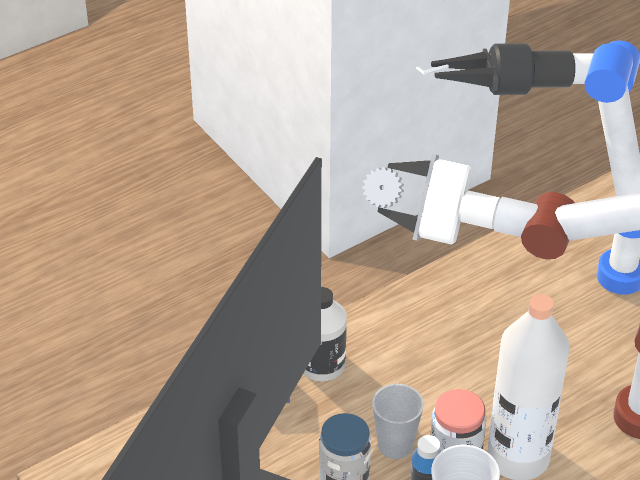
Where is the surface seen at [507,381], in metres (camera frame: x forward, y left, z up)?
(1.997, -0.243, -0.183)

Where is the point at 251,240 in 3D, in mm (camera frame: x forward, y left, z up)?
(3457, 154, -1)

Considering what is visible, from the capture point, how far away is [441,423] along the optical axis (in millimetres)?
2067

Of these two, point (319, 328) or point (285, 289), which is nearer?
point (285, 289)

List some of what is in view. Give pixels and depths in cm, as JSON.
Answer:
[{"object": "jar", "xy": [344, 448], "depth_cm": 202.2}, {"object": "bottle", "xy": [424, 457], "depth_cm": 204.5}]

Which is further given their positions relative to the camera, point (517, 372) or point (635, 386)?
point (635, 386)

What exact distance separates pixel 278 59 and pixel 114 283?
0.611 m

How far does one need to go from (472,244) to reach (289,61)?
0.879 metres

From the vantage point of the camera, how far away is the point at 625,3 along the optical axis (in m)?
4.101

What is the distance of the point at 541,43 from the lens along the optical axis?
3.976m

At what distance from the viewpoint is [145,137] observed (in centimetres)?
370.7

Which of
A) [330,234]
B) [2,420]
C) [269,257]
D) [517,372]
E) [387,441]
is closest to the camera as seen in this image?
[269,257]

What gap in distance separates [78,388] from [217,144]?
0.798 metres

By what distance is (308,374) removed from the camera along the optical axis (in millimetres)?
2243

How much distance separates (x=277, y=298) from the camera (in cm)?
192.0

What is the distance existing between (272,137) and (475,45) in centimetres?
49.2

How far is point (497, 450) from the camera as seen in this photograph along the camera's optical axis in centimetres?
210.0

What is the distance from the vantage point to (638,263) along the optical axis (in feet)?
7.745
